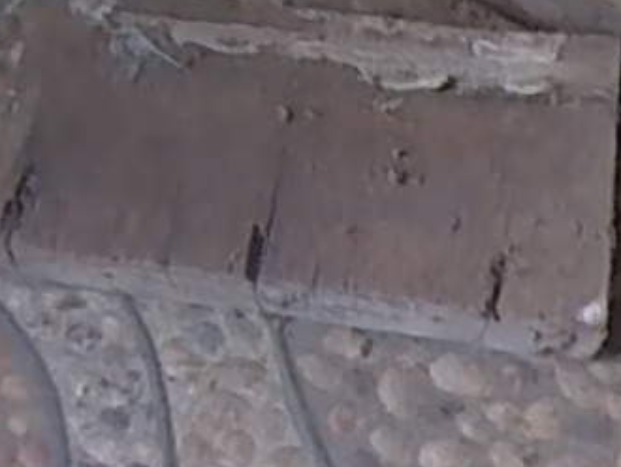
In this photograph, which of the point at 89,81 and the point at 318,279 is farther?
the point at 89,81

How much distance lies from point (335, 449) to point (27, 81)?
0.549 ft

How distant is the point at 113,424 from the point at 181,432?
0.022m

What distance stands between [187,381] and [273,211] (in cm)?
6.2

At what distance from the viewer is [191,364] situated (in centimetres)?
35.6

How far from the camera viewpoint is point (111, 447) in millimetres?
345

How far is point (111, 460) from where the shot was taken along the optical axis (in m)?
0.342

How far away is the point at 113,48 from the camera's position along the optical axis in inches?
14.95

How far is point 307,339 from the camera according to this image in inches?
14.09

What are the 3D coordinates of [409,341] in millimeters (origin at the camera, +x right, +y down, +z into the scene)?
(32, 35, 355)

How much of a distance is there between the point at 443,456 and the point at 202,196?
0.364 ft

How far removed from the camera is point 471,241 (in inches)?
13.18

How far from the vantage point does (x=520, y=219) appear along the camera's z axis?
0.336 m

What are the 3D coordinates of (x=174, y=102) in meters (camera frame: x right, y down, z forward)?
(-0.047, -0.045, 0.371)

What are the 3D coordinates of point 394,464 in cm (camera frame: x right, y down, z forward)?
(2.6, 7.1, 33.7)

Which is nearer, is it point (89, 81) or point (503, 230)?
point (503, 230)

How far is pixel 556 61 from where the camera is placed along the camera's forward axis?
362mm

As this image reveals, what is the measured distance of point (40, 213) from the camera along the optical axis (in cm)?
35.6

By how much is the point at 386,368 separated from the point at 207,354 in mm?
58

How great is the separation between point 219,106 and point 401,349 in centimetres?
10.2
